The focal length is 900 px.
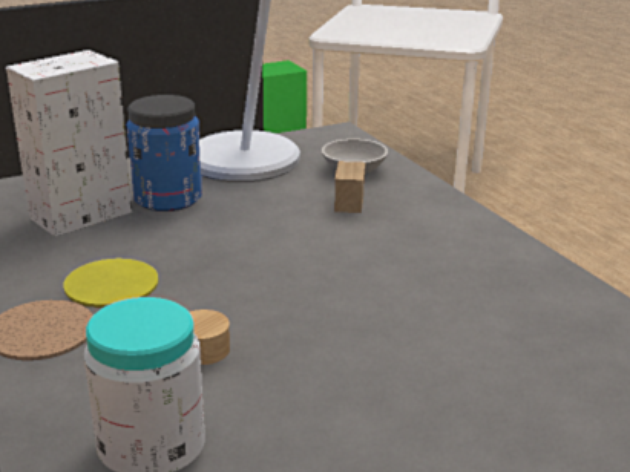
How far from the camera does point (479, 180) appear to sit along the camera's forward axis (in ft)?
8.670

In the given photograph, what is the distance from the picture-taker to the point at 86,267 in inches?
33.01

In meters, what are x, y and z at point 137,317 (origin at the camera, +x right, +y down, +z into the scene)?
(-0.115, 0.053, 0.572)

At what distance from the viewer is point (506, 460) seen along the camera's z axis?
60.9 centimetres

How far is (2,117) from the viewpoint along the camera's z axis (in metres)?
1.331

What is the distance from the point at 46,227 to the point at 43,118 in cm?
12.2

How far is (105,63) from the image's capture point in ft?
2.886

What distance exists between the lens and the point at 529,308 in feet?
2.590

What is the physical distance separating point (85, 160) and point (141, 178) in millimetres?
69

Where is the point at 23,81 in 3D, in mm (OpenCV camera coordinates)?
(-278, -147, 849)

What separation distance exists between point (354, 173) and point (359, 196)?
0.084ft

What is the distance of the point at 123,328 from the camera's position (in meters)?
0.560

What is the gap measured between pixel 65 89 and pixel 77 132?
0.046 meters

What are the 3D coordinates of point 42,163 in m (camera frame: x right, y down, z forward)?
(-0.269, -0.072, 0.873)

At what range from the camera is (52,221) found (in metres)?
0.896

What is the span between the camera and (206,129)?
1492 millimetres

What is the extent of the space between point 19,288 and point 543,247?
50.4 cm
